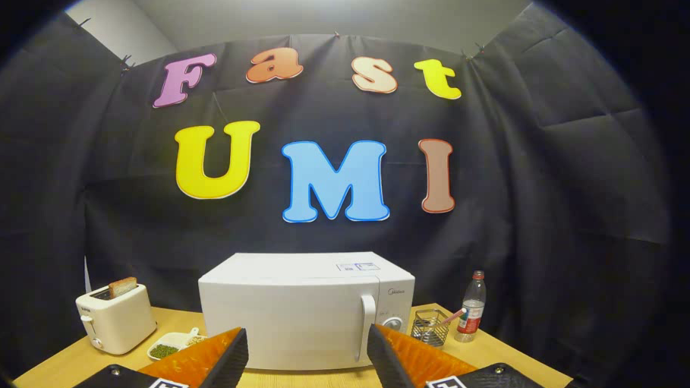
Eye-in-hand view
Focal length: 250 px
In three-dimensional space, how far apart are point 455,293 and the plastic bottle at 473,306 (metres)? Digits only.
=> 0.342
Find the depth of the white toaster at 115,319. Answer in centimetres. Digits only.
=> 28.3
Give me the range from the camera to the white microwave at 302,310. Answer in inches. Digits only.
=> 14.3
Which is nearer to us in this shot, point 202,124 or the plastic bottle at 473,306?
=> plastic bottle at 473,306
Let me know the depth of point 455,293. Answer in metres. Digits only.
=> 0.788
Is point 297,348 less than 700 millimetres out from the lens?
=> yes
